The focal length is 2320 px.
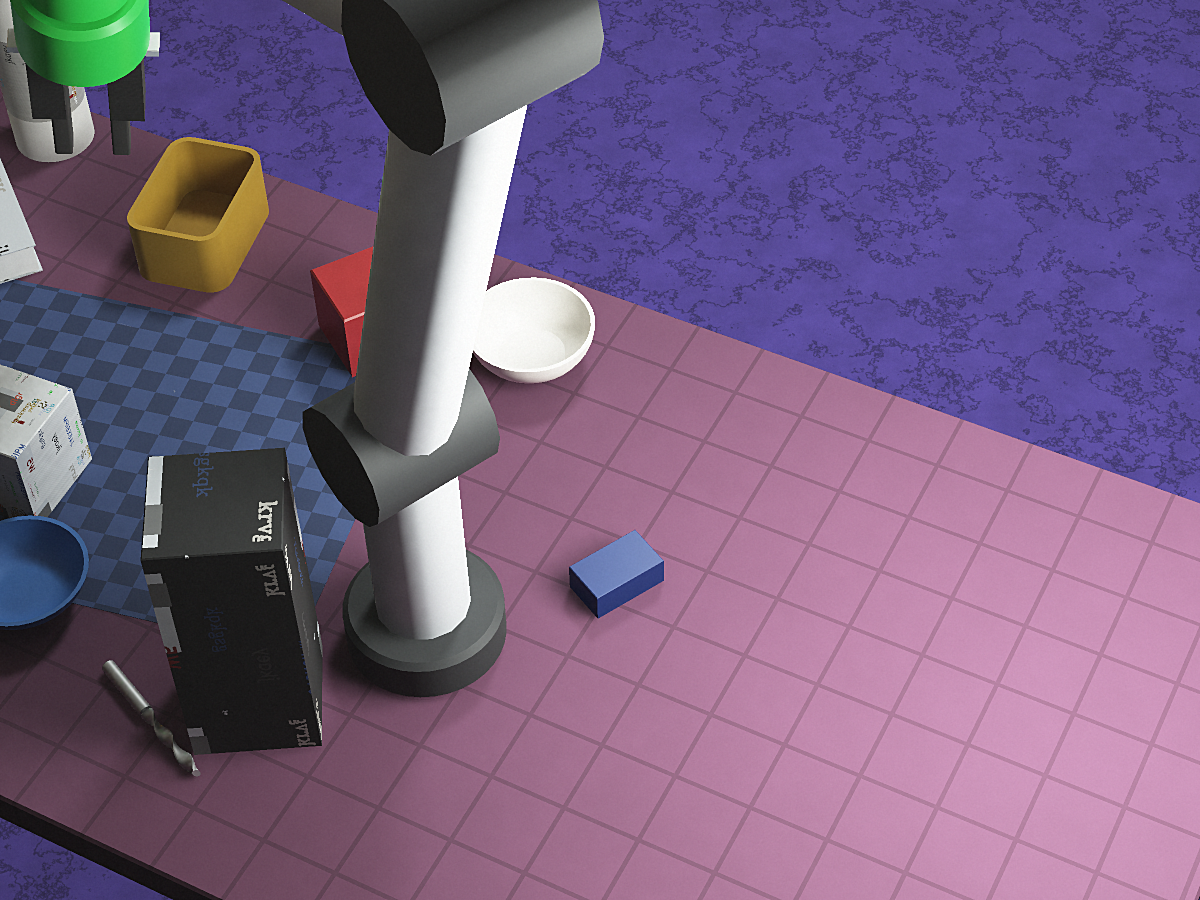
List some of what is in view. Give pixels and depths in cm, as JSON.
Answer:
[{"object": "bowl", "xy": [533, 330], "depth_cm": 163.9}]

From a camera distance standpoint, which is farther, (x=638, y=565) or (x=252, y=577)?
(x=638, y=565)

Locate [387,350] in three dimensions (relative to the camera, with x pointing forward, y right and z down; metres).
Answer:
(1.195, -0.109, -0.051)

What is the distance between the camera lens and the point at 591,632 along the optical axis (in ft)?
4.829

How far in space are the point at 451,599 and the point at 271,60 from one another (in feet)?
6.393

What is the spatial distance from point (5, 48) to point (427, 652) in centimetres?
59.2

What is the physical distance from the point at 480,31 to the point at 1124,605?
699 millimetres

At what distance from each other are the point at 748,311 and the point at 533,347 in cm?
128.2

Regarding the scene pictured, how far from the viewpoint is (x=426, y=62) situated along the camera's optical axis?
95.0 centimetres

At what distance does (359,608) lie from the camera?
4.738ft

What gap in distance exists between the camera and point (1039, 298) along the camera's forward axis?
289.0 cm

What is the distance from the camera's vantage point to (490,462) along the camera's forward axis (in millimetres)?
1566

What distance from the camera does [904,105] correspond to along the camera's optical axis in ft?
10.270

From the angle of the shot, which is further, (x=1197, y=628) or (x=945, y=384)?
(x=945, y=384)

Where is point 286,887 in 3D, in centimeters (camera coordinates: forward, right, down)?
(135.6, -18.3, 25.5)

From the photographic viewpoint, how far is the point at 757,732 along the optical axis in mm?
1420

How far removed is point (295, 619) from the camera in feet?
4.334

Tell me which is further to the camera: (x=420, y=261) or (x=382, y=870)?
(x=382, y=870)
